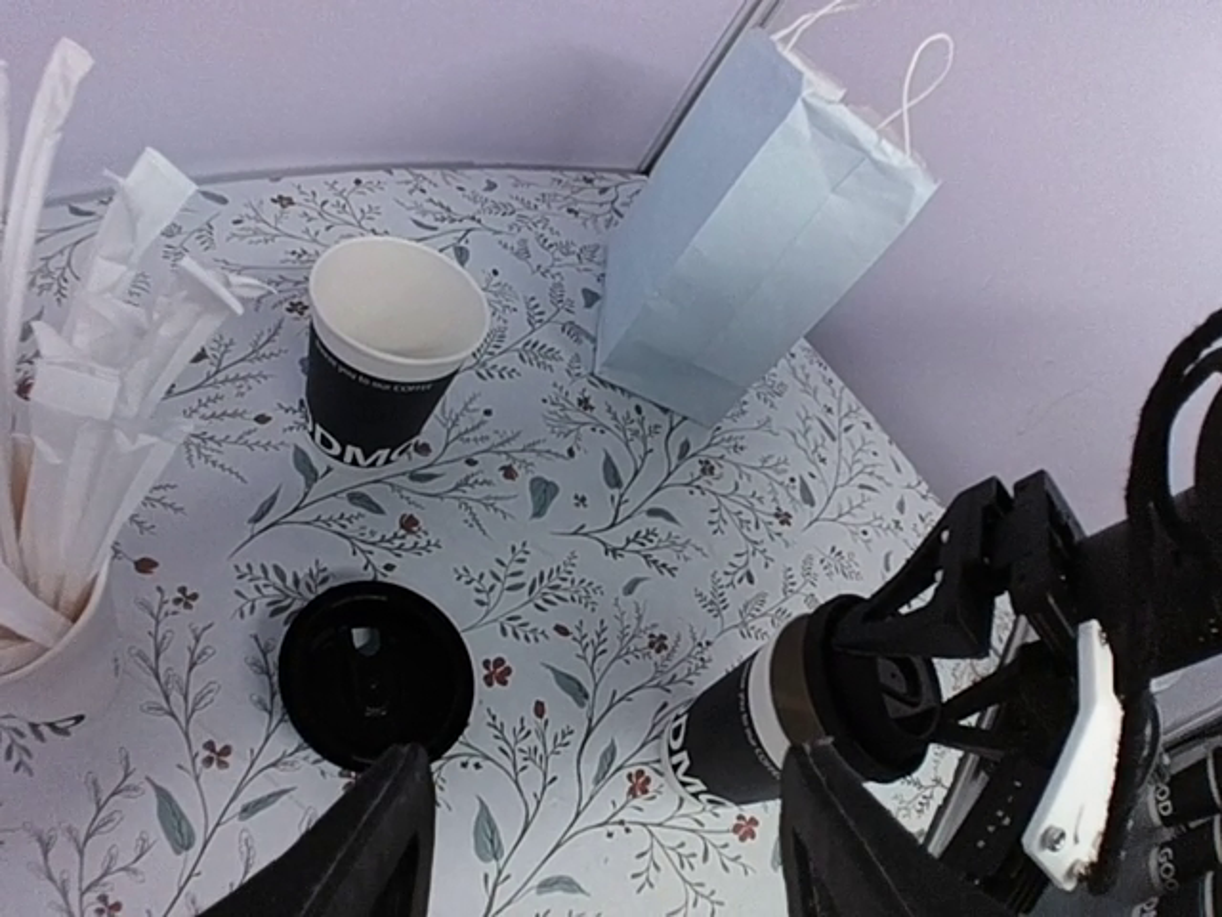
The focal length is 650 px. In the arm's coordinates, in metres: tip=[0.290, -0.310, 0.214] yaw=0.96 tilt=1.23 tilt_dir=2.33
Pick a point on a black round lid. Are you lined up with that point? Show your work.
Black round lid: at (375, 667)
Where the gripper would land, going straight down: (375, 856)
Error right in the image ≈ -0.014 m
Error up in the image ≈ 0.087 m
Image right, in the arm's axes = (cos(yaw), sin(yaw)) = (cos(0.96), sin(0.96)) = (0.574, 0.819)
Image up, in the arm's axes = (-sin(yaw), cos(yaw)) = (-0.819, 0.574)
Move = error right · image right + error up · image up = -0.014 · (0.574, 0.819) + 0.087 · (-0.819, 0.574) = (-0.079, 0.038) m
Goal = tip + move = (0.290, -0.310) + (-0.079, 0.038) = (0.211, -0.272) m
Distance to move = √((-0.079)² + 0.038²) = 0.088 m
Lined up (within 0.02 m)? 0.088 ≥ 0.02, so no
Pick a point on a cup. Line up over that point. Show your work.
Cup: at (401, 314)
Where the gripper would land, going straight down: (375, 856)
Error right in the image ≈ -0.052 m (measured parallel to the ground, though from here the point appears right of the landing spot)
Error up in the image ≈ 0.248 m
Image right, in the arm's axes = (cos(yaw), sin(yaw)) = (cos(0.96), sin(0.96)) = (0.574, 0.819)
Image up, in the arm's axes = (-sin(yaw), cos(yaw)) = (-0.819, 0.574)
Move = error right · image right + error up · image up = -0.052 · (0.574, 0.819) + 0.248 · (-0.819, 0.574) = (-0.233, 0.100) m
Goal = tip + move = (0.290, -0.310) + (-0.233, 0.100) = (0.057, -0.210) m
Distance to move = √((-0.233)² + 0.100²) = 0.254 m
Lined up already (within 0.02 m)? 0.254 ≥ 0.02, so no
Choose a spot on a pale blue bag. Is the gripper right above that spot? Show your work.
Pale blue bag: at (774, 199)
Where the gripper would land, going straight down: (375, 856)
Error right in the image ≈ 0.126 m
Error up in the image ≈ 0.342 m
Image right, in the arm's axes = (cos(yaw), sin(yaw)) = (cos(0.96), sin(0.96)) = (0.574, 0.819)
Image up, in the arm's axes = (-sin(yaw), cos(yaw)) = (-0.819, 0.574)
Move = error right · image right + error up · image up = 0.126 · (0.574, 0.819) + 0.342 · (-0.819, 0.574) = (-0.208, 0.300) m
Goal = tip + move = (0.290, -0.310) + (-0.208, 0.300) = (0.082, -0.010) m
Distance to move = √((-0.208)² + 0.300²) = 0.365 m
Lined up (within 0.02 m)? 0.365 ≥ 0.02, so no
